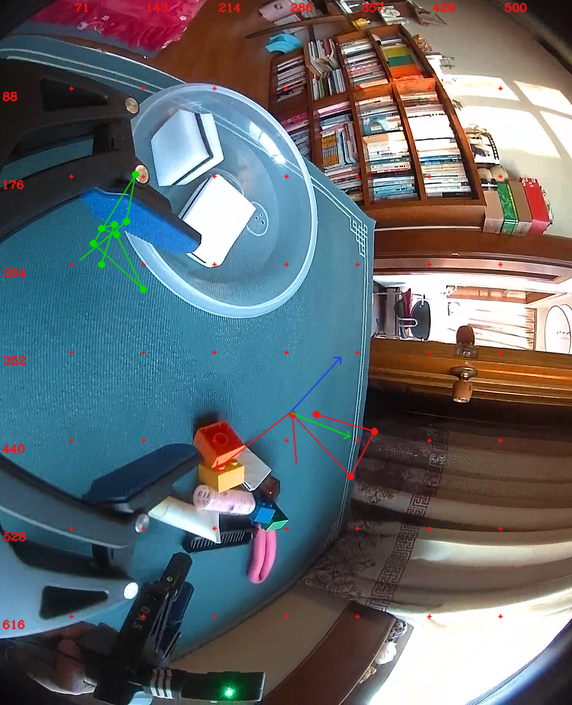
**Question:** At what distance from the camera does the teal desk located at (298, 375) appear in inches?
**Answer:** 13.4

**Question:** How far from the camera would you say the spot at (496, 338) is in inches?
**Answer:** 126.1

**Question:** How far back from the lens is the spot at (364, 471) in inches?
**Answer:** 25.9

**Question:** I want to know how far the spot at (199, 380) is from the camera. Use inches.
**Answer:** 8.8

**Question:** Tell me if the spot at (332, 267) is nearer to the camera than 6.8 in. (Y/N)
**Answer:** N

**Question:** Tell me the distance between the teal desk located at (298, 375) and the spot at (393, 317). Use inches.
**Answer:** 117.8

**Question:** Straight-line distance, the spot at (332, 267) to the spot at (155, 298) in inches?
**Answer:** 11.3

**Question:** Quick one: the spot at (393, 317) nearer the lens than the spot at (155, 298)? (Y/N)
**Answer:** N

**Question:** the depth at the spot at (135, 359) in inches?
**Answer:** 7.0

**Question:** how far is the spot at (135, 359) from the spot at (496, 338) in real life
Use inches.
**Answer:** 187.9

